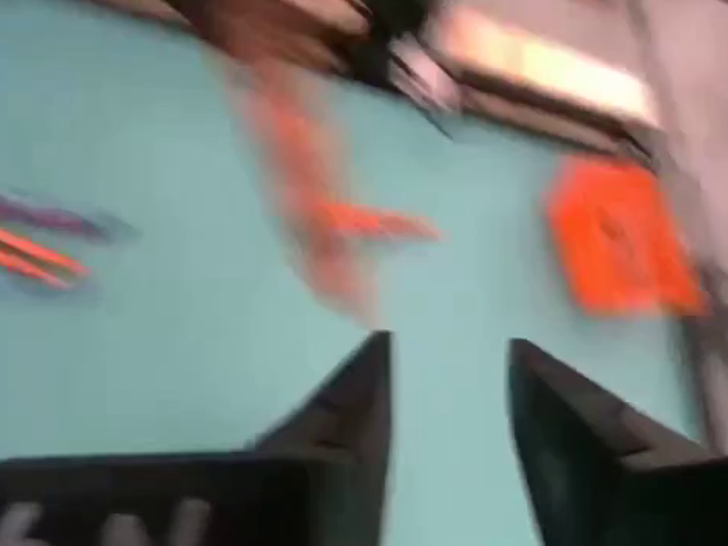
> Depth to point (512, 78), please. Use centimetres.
56.6
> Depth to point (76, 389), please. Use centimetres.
33.7
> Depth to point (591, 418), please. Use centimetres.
6.7
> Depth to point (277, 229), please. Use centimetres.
42.0
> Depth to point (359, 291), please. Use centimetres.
42.0
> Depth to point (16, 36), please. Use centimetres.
41.8
